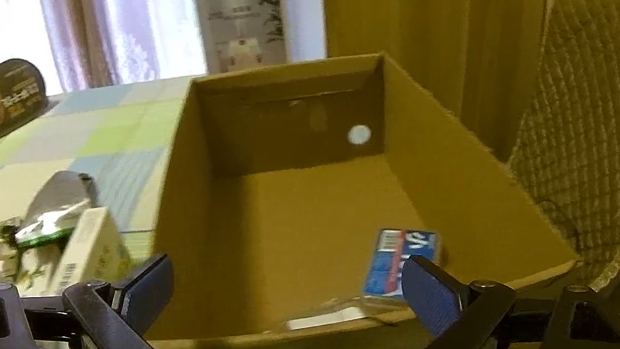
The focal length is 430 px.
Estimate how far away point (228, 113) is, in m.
0.463
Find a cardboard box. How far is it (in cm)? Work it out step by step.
Pixel: (239, 15)
Endpoints: (200, 30), (284, 19)
Size in the image = √((284 − 200)² + (30 − 19)²) = 85 px
True size ≈ 13.3 cm
Depth = focal length × true size / size in the image = 430 × 13.3 / 85 = 67.3 cm
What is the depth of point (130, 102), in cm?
74.4
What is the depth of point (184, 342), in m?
0.163
